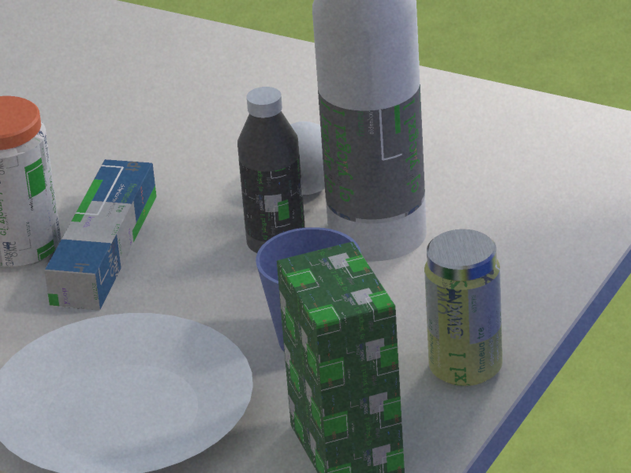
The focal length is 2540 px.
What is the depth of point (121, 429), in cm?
204.8
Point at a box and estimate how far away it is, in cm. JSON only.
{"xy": [101, 235], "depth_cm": 221.9}
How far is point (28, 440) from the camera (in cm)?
202.9
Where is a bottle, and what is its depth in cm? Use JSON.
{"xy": [269, 169], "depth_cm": 219.3}
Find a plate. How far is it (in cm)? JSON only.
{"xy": [122, 394], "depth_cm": 208.6}
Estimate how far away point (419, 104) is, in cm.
217.4
